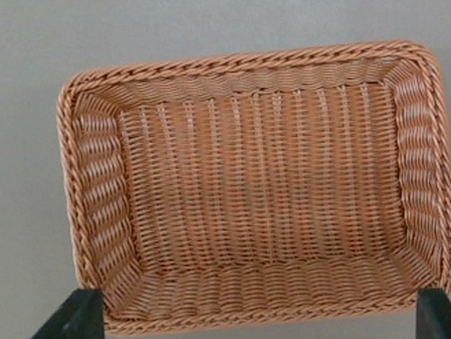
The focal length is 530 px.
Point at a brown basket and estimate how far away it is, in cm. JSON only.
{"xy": [250, 59], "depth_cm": 46.5}
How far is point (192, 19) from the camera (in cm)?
52.4
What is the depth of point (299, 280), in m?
0.509
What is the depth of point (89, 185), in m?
0.479
